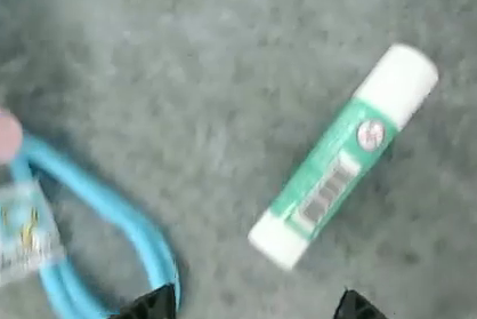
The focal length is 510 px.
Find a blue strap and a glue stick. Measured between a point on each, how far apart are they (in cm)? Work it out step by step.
Blue strap: pixel (93, 252), depth ~ 19.4 cm
Glue stick: pixel (342, 156), depth ~ 18.2 cm
Difference in the image plane ~ 9.8 cm
Depth difference = 19.4 - 18.2 = 1.2 cm
Straight-line distance = sqrt(difference in the image plane**2 + depth difference**2) = sqrt(9.8**2 + 1.2**2) = 9.9 cm
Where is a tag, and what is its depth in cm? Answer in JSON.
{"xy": [14, 234], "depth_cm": 19.3}
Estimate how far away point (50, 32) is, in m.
0.19
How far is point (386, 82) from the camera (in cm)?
18.2
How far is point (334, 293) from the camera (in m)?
0.20
